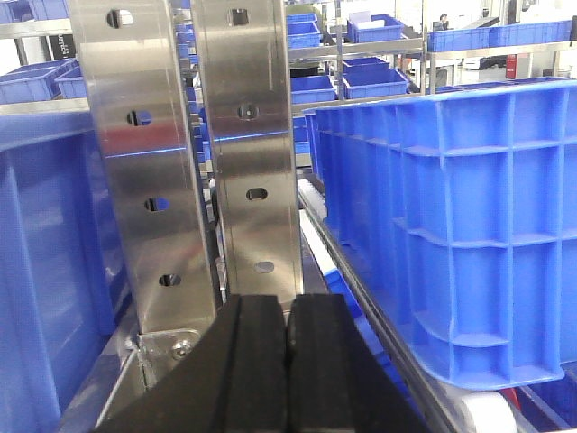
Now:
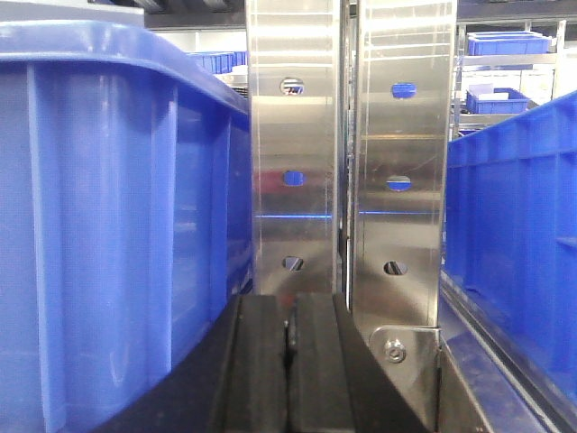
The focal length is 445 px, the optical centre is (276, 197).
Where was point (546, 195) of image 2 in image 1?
[386, 178]
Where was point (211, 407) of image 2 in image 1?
on the gripper
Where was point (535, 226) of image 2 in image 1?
[381, 203]
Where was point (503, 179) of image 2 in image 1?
[358, 154]
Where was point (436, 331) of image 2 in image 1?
hidden
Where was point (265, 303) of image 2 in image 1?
on the gripper
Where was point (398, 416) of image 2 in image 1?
on the gripper
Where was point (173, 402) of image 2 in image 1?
on the gripper
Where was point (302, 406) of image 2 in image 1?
on the gripper
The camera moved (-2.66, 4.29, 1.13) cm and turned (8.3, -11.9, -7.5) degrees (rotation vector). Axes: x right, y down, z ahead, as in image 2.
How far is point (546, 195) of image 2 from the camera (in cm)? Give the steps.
In image 1: (386, 178)
Lens distortion: small
Corrected for the turn = (386, 178) rotated by (-8.3, 11.9, 7.5) degrees = (489, 266)
Disparity in y = 266 − 195 = 71 px
Pixels from centre = 266 − 197 = 69 px
Depth = (focal length × move down − pixels from centre × move ahead) / disparity = (445 × 4.29 − 69 × 1.13) / 71 = (1909.05 − 77.97) / 71 = 1831.08 / 71 = 25.8 cm
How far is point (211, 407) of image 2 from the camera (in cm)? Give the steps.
In image 1: it moves with the camera, so can't triangulate
Depth ≈ 7.0 cm
